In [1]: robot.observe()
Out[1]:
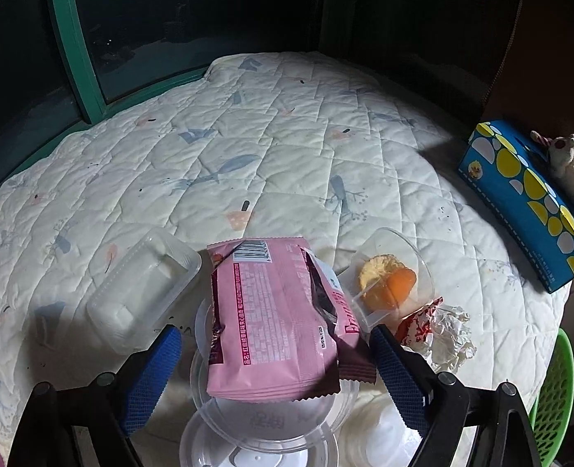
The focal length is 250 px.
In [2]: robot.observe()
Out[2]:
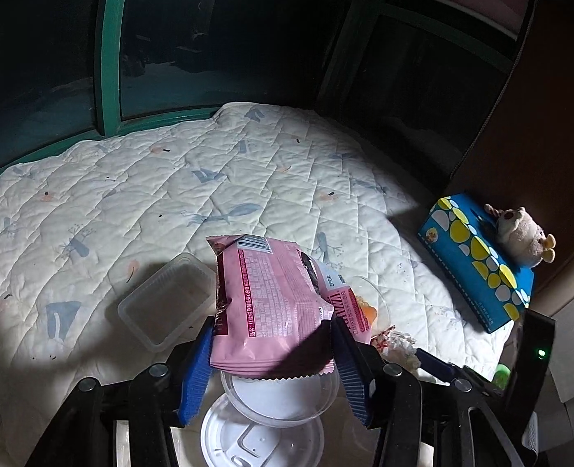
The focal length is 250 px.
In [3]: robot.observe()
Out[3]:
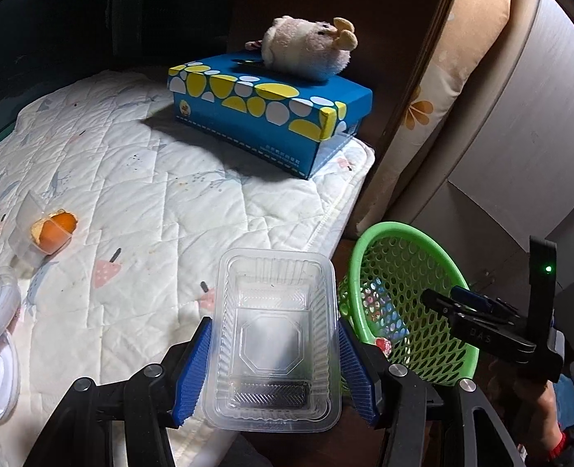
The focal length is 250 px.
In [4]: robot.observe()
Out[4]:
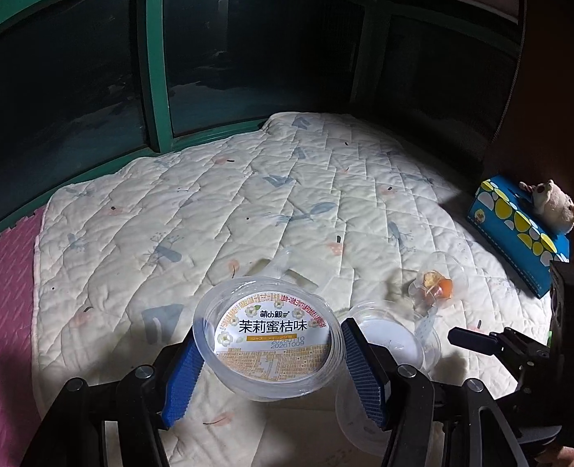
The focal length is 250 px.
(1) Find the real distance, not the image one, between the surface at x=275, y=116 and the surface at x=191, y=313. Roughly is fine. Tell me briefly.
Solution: Close to 50 cm.
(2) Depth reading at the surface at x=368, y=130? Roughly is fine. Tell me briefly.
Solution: 63 cm.
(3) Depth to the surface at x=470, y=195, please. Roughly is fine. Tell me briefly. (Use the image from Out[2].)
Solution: 41 cm from the camera.
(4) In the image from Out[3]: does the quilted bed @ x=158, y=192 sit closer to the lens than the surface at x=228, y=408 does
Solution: no
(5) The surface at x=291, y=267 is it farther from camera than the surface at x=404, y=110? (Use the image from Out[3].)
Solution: no
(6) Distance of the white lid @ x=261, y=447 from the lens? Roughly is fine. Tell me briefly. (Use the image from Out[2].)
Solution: Estimated at 15 cm.
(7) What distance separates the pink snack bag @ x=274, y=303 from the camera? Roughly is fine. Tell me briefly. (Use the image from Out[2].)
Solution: Estimated at 11 cm.
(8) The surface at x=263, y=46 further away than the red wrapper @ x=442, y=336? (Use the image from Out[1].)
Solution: yes
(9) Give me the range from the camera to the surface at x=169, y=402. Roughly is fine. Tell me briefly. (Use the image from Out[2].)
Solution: Looks like 6 cm.
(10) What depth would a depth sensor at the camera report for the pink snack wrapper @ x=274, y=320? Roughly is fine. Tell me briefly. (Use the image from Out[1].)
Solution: The depth is 11 cm.
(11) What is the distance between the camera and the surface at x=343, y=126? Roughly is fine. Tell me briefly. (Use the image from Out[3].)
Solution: It's about 25 cm away.
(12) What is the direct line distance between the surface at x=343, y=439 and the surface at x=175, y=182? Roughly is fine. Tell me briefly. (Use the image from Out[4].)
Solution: Approximately 41 cm.
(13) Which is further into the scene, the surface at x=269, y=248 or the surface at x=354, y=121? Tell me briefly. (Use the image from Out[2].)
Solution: The surface at x=354, y=121, by depth.
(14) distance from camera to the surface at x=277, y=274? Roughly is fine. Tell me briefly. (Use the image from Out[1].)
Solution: 14 cm or so.
